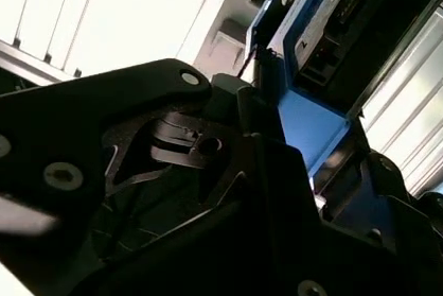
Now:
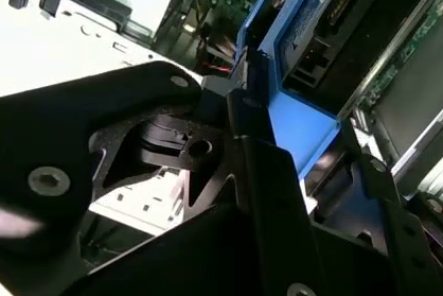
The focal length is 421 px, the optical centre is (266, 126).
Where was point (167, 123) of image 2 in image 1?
moved
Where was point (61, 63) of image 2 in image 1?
out of view
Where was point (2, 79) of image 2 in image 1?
[111, 2]
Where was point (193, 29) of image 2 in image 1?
out of view
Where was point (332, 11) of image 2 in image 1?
moved
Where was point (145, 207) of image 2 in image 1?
hidden
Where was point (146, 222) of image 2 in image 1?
hidden
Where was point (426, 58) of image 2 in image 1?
out of view
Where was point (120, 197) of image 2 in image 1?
hidden
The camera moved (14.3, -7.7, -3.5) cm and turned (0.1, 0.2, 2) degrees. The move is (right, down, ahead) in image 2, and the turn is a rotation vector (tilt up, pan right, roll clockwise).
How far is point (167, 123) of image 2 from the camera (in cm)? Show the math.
Match in image 1: it moved, so can't triangulate
Depth: about 10.1 cm
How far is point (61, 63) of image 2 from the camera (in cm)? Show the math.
Match in image 1: out of view, so can't triangulate
Depth: about 50.5 cm
